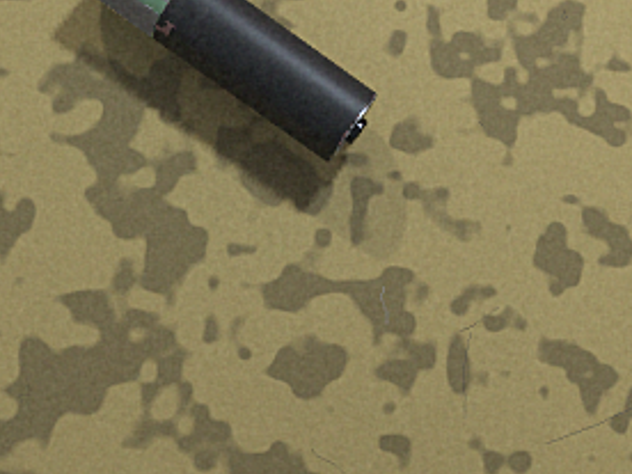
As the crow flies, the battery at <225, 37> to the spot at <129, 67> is 2.2 cm.
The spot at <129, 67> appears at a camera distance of 17.1 cm.
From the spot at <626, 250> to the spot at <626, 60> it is 3.6 cm.
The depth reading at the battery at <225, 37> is 15.8 cm.
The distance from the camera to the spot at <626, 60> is 17.6 cm.
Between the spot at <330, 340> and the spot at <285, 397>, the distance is 1.2 cm.
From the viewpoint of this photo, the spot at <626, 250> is 17.2 cm away.
